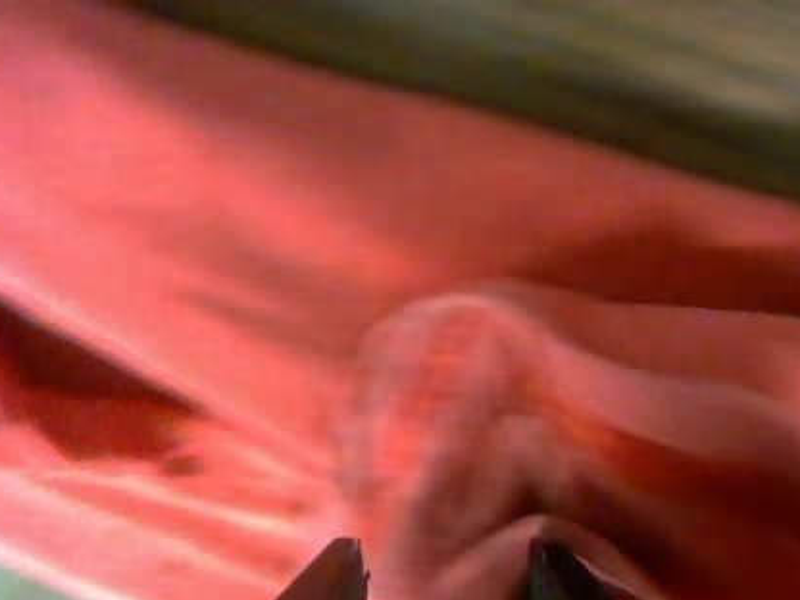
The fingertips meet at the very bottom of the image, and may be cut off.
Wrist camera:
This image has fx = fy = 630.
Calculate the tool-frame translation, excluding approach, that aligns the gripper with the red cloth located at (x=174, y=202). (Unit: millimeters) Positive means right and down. (-38, -53)
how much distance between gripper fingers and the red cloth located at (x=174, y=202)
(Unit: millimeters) 67
